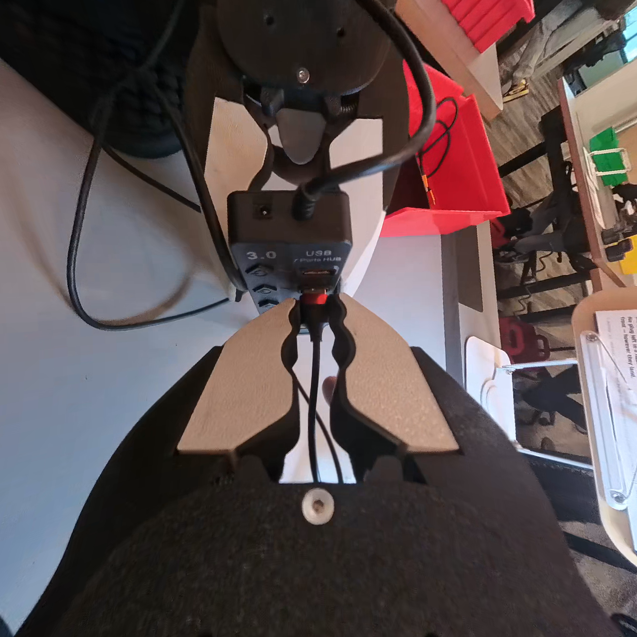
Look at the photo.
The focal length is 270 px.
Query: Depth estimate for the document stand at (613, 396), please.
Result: Looks like 342 millimetres.
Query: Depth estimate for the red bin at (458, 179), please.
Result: Looks like 483 millimetres.
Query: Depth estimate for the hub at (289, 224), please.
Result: Looks like 96 millimetres.
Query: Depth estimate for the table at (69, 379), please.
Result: Looks like 191 millimetres.
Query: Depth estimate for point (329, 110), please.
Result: Looks like 122 millimetres.
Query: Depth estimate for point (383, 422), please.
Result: Looks like 69 millimetres.
